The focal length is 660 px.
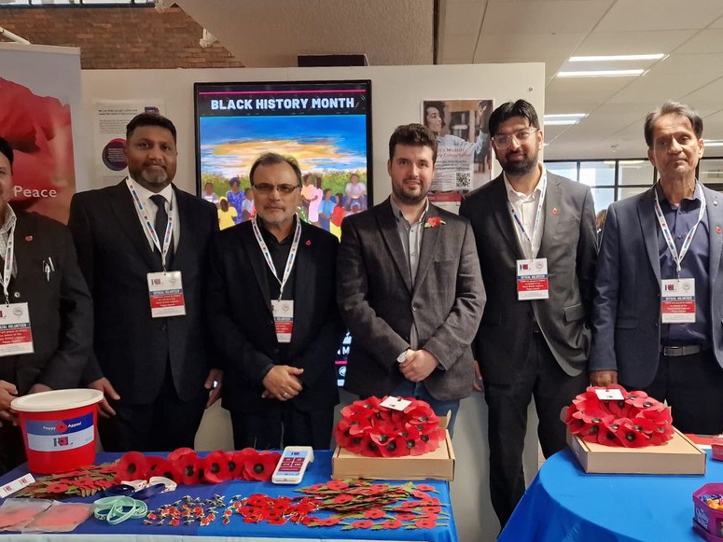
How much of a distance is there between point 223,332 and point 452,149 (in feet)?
4.55

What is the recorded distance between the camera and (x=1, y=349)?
2.26 meters

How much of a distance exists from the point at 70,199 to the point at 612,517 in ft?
8.39

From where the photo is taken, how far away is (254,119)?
3263mm

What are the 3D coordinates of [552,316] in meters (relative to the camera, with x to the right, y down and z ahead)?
(0.74, 0.18, 2.49)

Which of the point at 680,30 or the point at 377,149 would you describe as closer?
the point at 377,149

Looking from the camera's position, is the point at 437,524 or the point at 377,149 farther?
the point at 377,149

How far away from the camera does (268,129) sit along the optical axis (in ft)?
10.8

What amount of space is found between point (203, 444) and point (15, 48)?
6.35 ft

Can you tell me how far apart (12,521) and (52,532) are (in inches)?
4.8

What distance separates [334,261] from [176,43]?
25.7 ft

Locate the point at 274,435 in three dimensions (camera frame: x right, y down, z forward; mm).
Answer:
(-329, 631, 2495)

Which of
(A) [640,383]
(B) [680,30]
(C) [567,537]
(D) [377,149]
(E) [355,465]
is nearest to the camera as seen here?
(C) [567,537]

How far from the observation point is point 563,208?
2559 mm

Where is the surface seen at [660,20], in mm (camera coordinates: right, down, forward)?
(2284, -1907, 5016)

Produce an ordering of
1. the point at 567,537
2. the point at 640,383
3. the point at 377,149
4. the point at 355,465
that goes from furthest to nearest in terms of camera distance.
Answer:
the point at 377,149, the point at 640,383, the point at 355,465, the point at 567,537

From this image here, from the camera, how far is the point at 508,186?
8.66 feet

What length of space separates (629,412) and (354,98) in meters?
2.01

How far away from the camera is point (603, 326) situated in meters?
2.38

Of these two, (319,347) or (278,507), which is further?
(319,347)

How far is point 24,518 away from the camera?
1574mm

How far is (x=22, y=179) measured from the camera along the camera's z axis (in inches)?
115

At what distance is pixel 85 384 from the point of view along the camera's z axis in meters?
2.44
